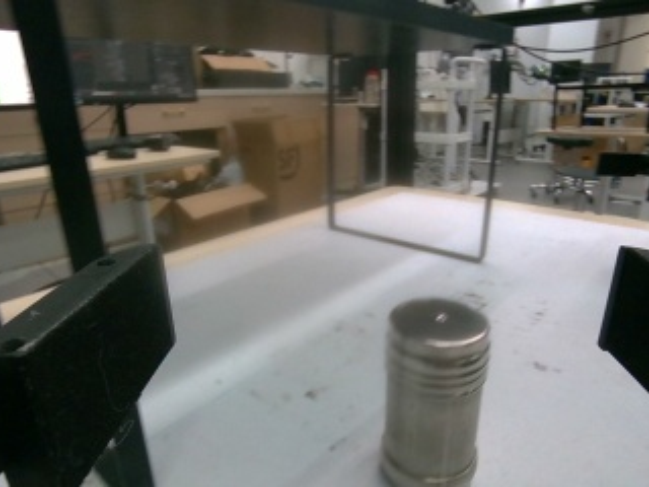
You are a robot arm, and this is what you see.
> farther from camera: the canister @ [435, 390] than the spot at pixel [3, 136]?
nope
